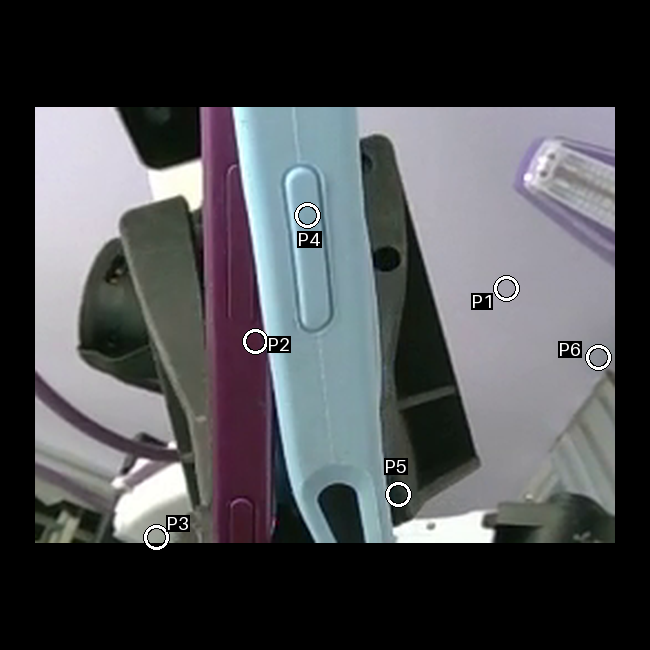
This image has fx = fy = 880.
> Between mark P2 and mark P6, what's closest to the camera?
Mark P2.
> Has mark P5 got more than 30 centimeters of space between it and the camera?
No.
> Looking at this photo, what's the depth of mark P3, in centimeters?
53.3 centimeters.
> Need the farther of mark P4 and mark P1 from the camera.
Mark P1.
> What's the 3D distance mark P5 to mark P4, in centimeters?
10.7 centimeters.
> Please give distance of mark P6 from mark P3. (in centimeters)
43.2 centimeters.
